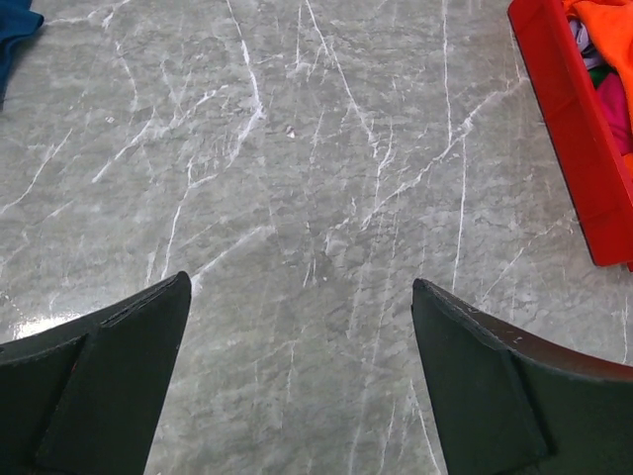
[request] Which is closest to the camera between the point at (88, 211) and the point at (326, 147)?
[reply] The point at (88, 211).
[request] Given the point at (525, 292) and the point at (311, 341), return the one closer to the camera.
[reply] The point at (311, 341).
[request] Compared to the point at (472, 354), how much farther from the lens is the point at (289, 15), in inches? No need to be exact.
[reply] Approximately 15 in.
[request] Give the depth of the point at (309, 185) relative to the camera. In inches, please. No need to be exact.
[reply] Approximately 16 in.
[request] Please estimate how far the point at (88, 211) lies from the point at (472, 354). In inches, please. No need to be exact.
[reply] Approximately 14 in.
